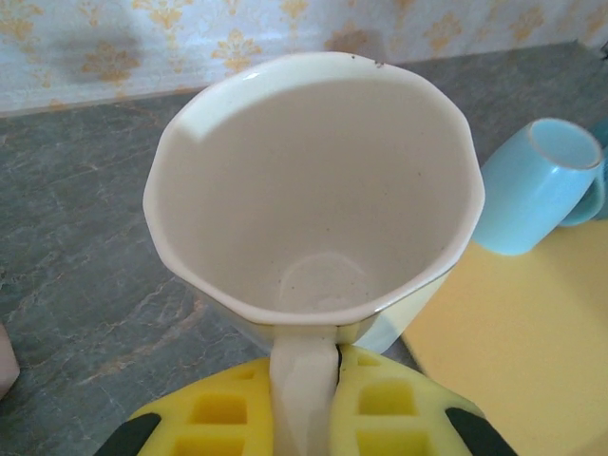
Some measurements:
Query: Taking 51 centimetres as the threshold, is the surface at (517, 145) beyond it from the camera? (yes/no)
Result: No.
Query: Camera-wise, the surface at (230, 182) or the surface at (352, 384), which is closer?
Result: The surface at (352, 384).
Query: Which is nearer to us in this shot, the surface at (383, 84) or the surface at (453, 338)?
Result: The surface at (383, 84).
